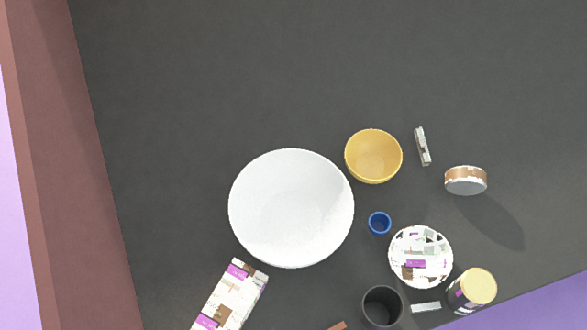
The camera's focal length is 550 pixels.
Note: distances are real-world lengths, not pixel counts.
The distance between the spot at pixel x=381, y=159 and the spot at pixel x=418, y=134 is 10.4 cm.
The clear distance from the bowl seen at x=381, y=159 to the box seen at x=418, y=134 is 6.0 cm.
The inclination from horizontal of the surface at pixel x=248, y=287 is 0 deg.
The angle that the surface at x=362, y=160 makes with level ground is 1 deg.
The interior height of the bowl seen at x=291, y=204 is 8.5 cm.
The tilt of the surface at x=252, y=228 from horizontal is 37 deg.
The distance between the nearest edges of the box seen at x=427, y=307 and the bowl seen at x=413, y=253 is 2.8 cm.
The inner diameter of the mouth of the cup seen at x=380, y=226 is 4.0 cm.
